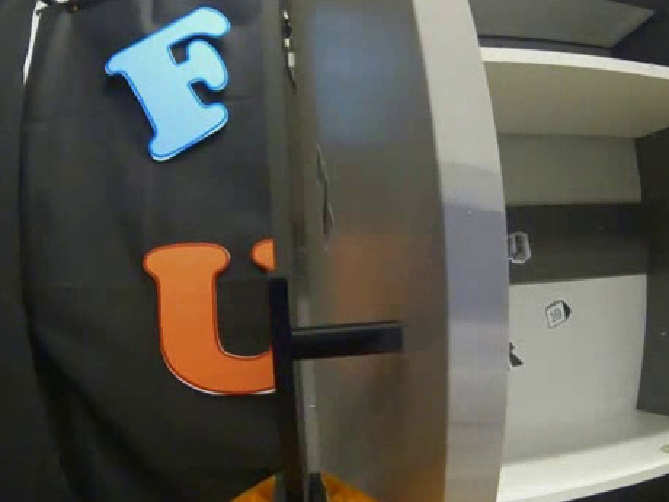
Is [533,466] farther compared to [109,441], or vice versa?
[109,441]

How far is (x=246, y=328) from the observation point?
741 millimetres

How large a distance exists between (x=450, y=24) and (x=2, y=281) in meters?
0.80

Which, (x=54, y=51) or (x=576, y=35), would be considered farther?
(x=54, y=51)

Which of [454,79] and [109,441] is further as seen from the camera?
[109,441]

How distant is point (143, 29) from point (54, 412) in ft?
2.88

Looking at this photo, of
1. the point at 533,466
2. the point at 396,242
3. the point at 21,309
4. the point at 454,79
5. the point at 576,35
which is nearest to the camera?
the point at 454,79

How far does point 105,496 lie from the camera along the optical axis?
2.322ft

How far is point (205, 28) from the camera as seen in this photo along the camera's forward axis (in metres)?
0.81

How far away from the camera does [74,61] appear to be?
779 mm

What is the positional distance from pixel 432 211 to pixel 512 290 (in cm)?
52.5

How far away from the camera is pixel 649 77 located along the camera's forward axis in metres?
0.34

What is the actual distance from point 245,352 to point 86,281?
1.041ft

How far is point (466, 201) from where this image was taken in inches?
4.19

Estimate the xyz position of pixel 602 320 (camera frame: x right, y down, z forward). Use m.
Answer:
(0.387, 0.107, 0.584)

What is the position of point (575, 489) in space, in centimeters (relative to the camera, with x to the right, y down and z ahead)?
(23.4, 25.2, 34.6)

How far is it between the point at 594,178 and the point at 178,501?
93.9 centimetres

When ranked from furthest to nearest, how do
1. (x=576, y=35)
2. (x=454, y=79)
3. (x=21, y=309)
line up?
(x=21, y=309)
(x=576, y=35)
(x=454, y=79)

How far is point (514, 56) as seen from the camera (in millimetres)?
339

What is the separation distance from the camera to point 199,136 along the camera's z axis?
2.606ft

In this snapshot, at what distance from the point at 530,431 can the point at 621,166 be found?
0.46 metres

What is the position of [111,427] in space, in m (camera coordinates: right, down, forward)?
(-0.402, 0.358, 0.717)

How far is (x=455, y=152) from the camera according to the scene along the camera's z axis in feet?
0.35
